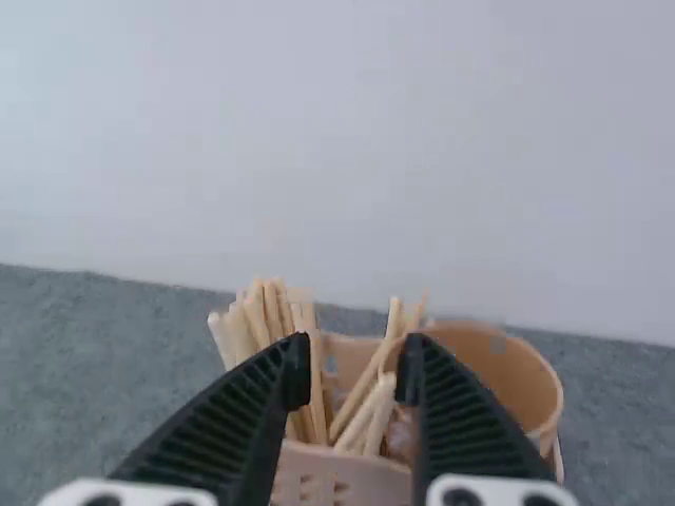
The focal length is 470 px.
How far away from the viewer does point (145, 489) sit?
0.072m

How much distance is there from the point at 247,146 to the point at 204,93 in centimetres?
6.0

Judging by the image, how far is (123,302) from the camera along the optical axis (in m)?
0.480

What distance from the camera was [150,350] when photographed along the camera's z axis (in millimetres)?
429

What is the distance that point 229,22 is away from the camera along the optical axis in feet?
1.332

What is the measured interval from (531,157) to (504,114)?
0.049 meters

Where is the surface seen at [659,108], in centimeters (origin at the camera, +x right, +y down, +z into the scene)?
(26.4, -12.3, 40.2)

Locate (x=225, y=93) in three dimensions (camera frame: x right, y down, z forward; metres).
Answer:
(-0.113, -0.148, 0.440)

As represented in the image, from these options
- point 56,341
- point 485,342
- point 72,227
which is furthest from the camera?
point 72,227

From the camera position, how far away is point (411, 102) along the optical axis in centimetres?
42.5

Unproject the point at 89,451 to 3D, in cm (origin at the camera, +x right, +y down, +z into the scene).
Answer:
(-18.6, 14.2, 34.2)

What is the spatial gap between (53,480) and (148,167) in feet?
0.967

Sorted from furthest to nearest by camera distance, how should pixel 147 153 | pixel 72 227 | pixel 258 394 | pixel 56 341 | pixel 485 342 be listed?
pixel 72 227 → pixel 147 153 → pixel 56 341 → pixel 485 342 → pixel 258 394

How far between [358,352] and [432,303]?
0.297 m

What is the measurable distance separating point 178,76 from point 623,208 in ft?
1.422

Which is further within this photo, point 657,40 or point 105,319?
point 105,319

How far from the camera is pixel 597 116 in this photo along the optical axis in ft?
1.354

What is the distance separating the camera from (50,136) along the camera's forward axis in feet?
1.583

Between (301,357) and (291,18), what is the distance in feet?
1.175

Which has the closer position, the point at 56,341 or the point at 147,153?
the point at 56,341

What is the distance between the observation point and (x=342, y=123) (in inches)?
17.44

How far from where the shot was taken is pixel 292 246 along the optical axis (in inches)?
20.49

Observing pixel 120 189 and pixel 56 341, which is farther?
pixel 120 189
